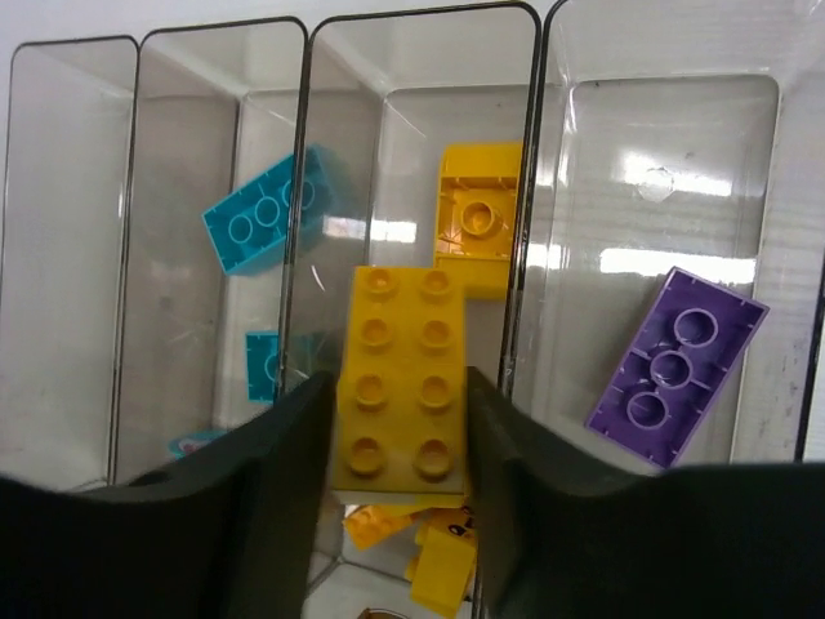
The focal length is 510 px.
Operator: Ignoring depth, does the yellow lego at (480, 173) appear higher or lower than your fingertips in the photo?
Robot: Higher
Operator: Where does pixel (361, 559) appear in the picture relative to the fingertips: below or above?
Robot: Below
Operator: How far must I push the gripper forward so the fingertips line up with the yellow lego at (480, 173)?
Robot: 8 centimetres
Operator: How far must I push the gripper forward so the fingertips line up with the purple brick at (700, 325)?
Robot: 2 centimetres
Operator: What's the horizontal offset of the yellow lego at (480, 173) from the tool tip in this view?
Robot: Right: 3 centimetres
